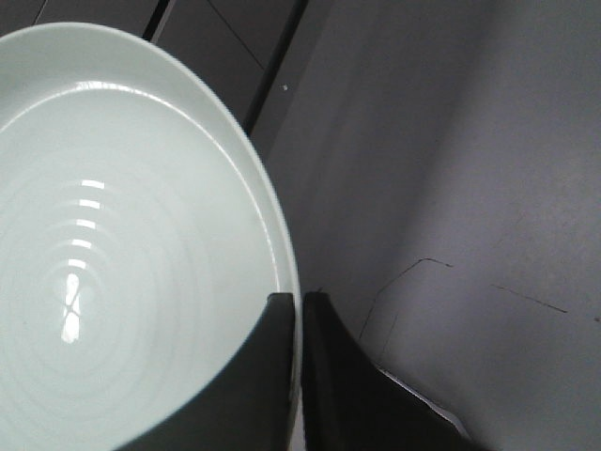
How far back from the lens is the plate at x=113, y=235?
Around 16.6 cm

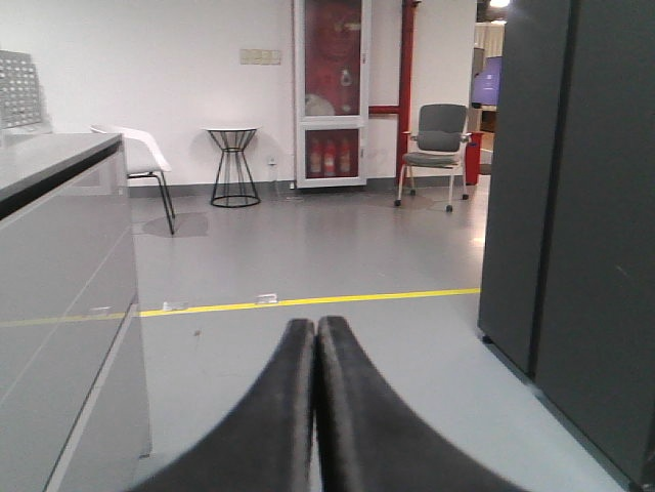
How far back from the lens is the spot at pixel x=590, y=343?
Around 142.1 cm

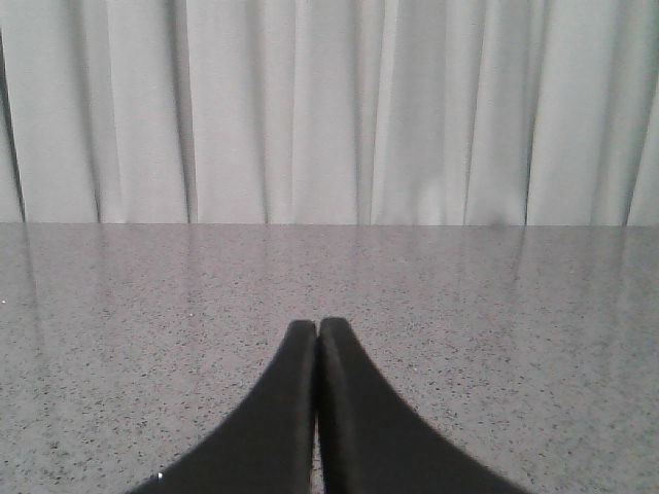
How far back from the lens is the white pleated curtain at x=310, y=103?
Around 71.1 cm

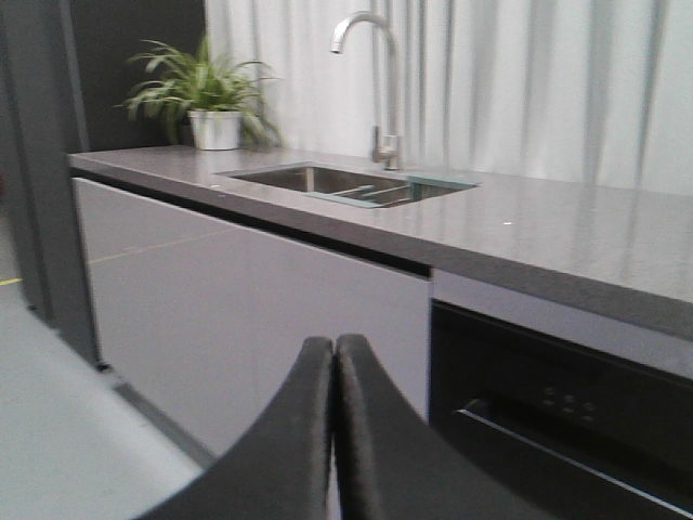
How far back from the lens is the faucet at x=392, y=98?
Around 151.8 cm

